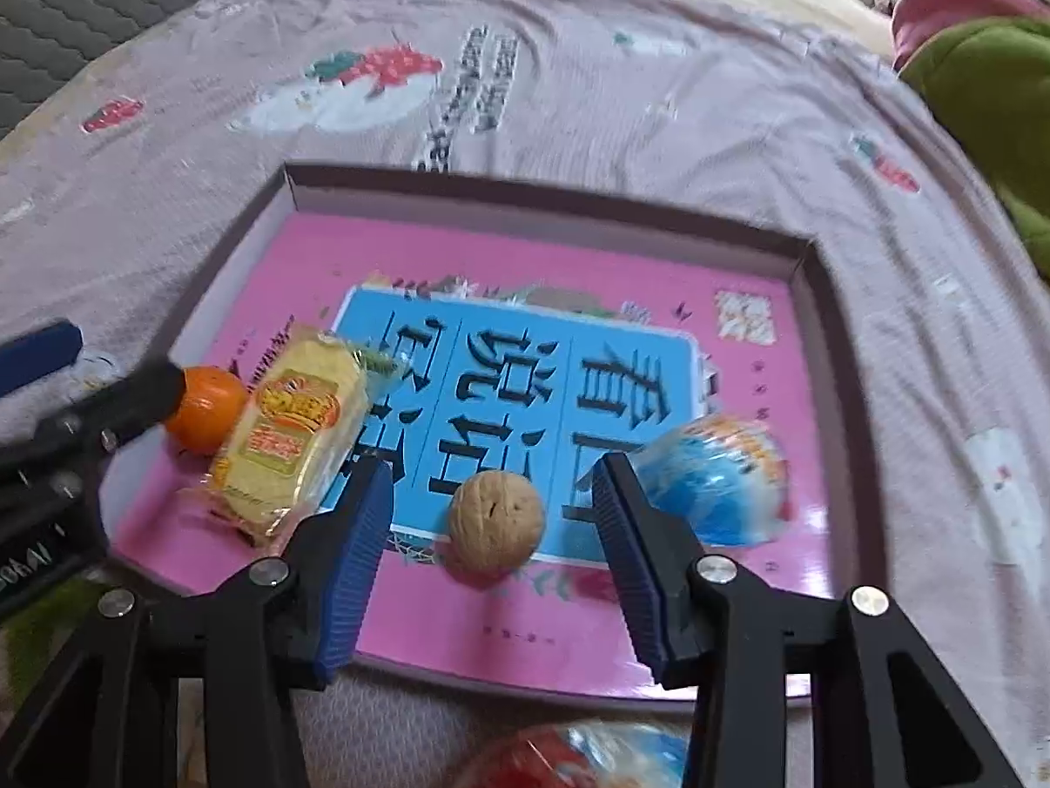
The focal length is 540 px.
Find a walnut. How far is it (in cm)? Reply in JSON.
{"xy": [498, 519], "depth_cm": 16.2}
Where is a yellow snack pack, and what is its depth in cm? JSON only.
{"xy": [293, 423], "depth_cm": 18.1}
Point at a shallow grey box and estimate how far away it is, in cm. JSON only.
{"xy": [824, 330], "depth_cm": 22.6}
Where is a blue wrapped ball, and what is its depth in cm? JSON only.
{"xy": [720, 488], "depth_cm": 13.7}
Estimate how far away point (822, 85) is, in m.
0.438
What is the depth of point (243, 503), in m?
0.162
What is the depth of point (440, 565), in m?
0.174
